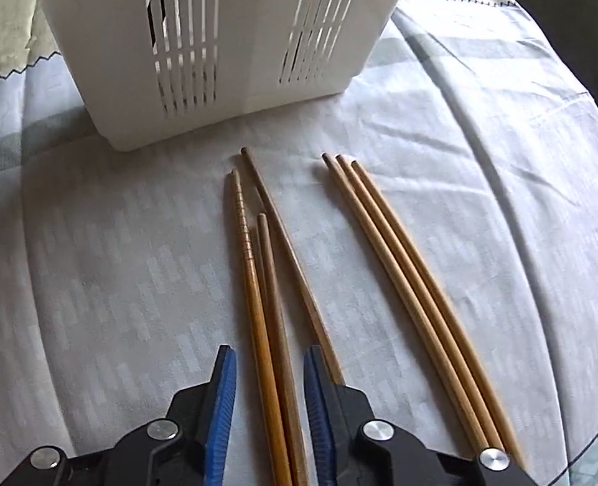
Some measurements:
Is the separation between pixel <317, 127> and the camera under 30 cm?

Yes

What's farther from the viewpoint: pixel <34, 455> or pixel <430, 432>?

Pixel <430, 432>

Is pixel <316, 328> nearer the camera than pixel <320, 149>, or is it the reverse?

Pixel <316, 328>

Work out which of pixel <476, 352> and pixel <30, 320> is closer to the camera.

Pixel <30, 320>

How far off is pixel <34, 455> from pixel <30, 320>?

Approx. 9.5 cm

